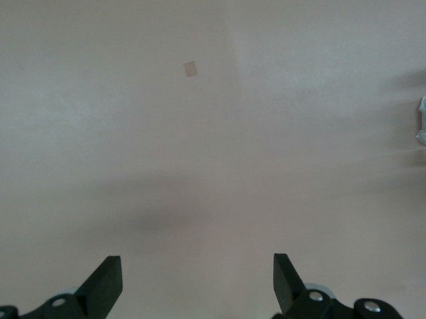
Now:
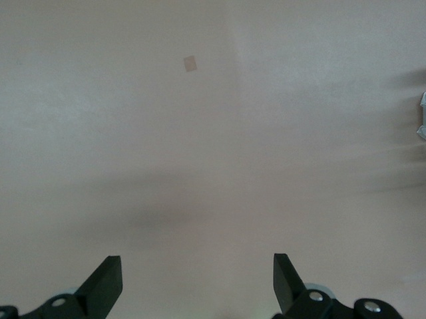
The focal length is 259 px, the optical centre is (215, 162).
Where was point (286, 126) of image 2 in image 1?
[286, 131]
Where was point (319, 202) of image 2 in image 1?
[319, 206]
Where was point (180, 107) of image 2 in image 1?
[180, 112]
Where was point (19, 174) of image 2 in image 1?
[20, 178]
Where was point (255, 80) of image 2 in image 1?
[255, 85]
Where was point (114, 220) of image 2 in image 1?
[115, 224]
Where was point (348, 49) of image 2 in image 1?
[347, 54]
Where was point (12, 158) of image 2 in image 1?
[13, 162]
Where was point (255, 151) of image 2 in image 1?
[255, 156]
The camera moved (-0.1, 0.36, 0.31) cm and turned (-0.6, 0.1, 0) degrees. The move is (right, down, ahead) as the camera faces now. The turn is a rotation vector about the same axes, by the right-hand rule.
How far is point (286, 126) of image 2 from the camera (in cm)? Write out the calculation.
Same point in image 1: (286, 131)
Lens distortion: small
Corrected for the turn = (286, 131) rotated by (0.6, -0.1, 0) degrees = (286, 128)
Parallax in y = 128 - 126 = 2 px, too small to triangulate
Depth ≈ 56.2 cm
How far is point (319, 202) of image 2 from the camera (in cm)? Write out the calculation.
Same point in image 1: (319, 206)
Lens distortion: small
Corrected for the turn = (319, 206) rotated by (0.6, -0.1, 0) degrees = (318, 203)
Parallax in x = 318 - 319 = -1 px, too small to triangulate
Depth ≈ 58.9 cm
